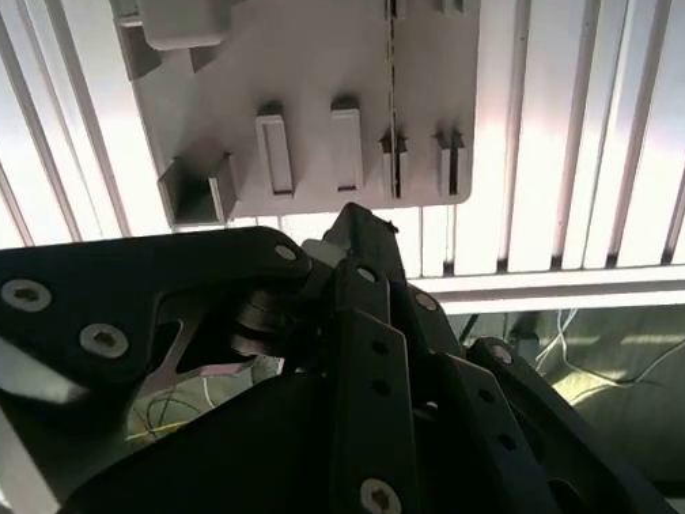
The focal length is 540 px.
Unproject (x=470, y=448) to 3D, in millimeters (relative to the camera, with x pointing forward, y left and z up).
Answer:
(85, -20, -30)

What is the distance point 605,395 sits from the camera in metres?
1.572

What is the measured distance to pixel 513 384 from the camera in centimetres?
11.6

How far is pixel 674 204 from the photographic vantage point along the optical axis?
1.245 ft

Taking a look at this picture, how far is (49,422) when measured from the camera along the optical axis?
7.0cm

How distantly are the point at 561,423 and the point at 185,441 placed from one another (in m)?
0.075

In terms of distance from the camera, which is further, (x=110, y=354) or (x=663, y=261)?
(x=663, y=261)

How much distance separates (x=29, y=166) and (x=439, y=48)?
0.289 metres

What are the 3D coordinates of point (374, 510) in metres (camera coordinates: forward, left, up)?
(0.064, -0.004, -0.031)

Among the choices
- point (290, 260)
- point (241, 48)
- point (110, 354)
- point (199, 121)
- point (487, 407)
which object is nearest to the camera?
point (110, 354)

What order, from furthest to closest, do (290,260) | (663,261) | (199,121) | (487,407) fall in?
(663,261) → (199,121) → (290,260) → (487,407)

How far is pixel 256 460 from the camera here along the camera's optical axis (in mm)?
71

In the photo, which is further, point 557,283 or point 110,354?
point 557,283

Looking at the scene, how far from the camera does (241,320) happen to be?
11.0 cm

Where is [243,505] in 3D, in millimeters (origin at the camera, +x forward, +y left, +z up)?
(65, 12, -30)

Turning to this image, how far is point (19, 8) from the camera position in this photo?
0.320 metres

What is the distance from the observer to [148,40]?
0.194 m

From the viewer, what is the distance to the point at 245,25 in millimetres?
317

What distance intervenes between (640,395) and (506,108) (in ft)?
5.020

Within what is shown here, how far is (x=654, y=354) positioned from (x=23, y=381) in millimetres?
1708

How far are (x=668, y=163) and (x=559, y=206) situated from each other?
72 millimetres

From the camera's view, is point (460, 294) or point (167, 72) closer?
point (167, 72)

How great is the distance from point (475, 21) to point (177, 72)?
18.1 centimetres
